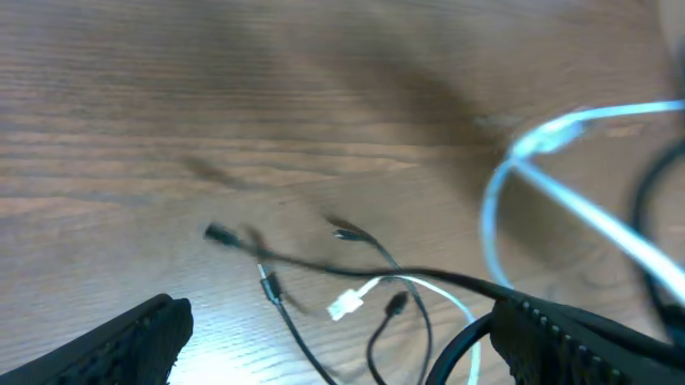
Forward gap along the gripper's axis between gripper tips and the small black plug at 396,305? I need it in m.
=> 0.200 m
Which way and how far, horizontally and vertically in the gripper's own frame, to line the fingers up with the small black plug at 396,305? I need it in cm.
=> 5.3 cm right / 18.9 cm down
